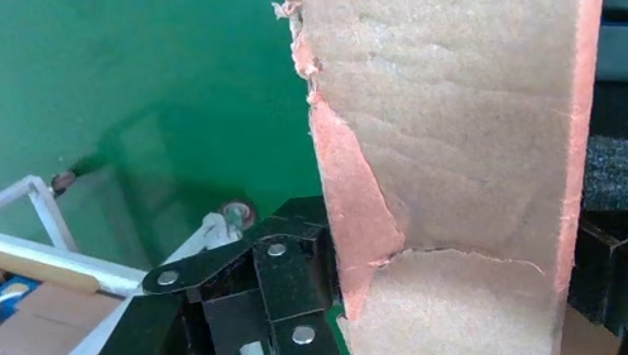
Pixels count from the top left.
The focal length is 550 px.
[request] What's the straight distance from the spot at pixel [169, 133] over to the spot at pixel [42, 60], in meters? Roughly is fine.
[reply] around 0.4 m
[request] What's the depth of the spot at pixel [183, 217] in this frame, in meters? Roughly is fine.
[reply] around 1.8 m
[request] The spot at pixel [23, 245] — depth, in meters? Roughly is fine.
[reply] around 1.5 m
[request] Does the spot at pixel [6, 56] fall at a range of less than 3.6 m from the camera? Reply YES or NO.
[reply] YES
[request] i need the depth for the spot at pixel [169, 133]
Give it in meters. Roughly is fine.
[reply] around 1.6 m
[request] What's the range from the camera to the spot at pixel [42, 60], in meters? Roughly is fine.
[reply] around 1.7 m
